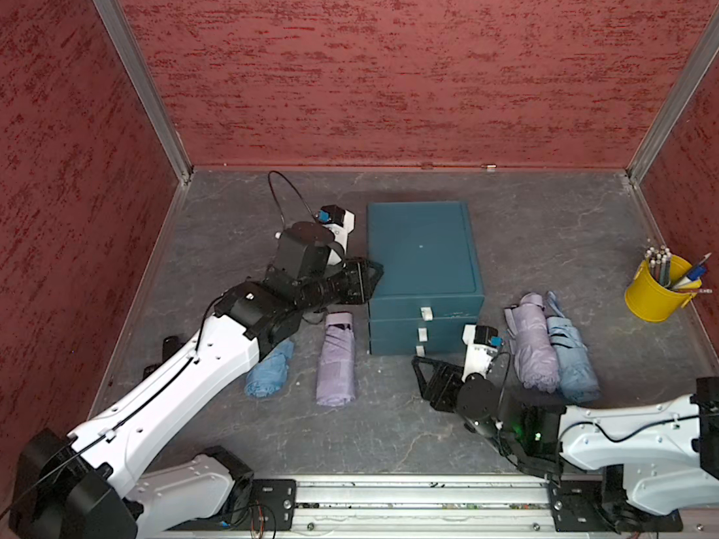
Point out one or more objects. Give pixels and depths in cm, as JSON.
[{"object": "yellow pen cup", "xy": [648, 300], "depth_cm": 92.7}, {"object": "pens in cup", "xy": [659, 257], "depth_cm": 85.7}]
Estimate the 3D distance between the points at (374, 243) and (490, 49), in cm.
49.7
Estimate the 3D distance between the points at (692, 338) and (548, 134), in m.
0.551
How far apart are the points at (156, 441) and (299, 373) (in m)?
0.460
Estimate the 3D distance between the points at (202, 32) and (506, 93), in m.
0.671
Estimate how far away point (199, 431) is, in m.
0.831
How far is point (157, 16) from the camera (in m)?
0.950
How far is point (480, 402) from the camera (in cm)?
62.1
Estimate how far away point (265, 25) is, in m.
0.957
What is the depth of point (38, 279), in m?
0.755
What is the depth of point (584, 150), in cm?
123.0
